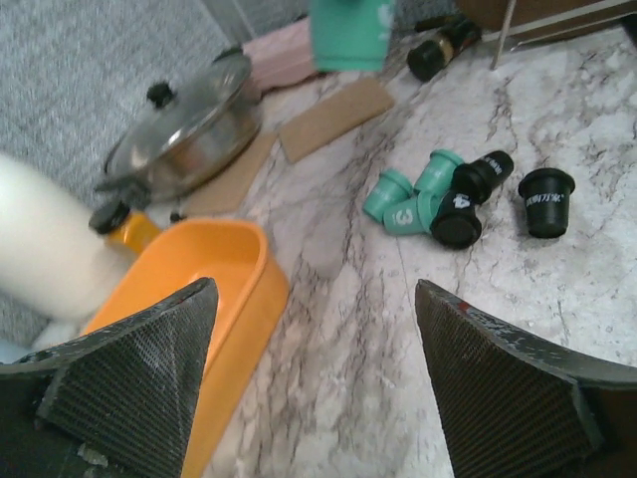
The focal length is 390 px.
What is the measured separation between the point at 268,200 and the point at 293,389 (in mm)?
242

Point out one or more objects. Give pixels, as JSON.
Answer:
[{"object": "basket", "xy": [199, 270]}]

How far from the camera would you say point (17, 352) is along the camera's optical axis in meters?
0.433

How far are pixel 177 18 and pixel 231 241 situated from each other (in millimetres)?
556

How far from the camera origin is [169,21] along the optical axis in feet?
2.294

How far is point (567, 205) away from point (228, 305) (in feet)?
0.976

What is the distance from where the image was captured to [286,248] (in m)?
0.401

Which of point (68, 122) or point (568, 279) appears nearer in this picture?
point (568, 279)

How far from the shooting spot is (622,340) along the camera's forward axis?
0.220 meters

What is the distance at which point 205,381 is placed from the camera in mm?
263

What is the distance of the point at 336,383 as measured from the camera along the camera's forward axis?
282mm

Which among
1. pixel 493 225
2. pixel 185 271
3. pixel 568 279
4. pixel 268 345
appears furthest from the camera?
pixel 185 271

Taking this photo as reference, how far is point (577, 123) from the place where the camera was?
1.095 feet

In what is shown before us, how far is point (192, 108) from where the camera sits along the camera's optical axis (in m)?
0.670

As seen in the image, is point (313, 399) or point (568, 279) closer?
point (568, 279)

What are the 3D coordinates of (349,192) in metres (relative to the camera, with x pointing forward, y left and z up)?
(0.412, -0.033, 0.050)

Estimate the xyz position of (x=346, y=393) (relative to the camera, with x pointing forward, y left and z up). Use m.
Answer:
(0.274, -0.020, -0.108)

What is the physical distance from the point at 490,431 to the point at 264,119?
597 mm
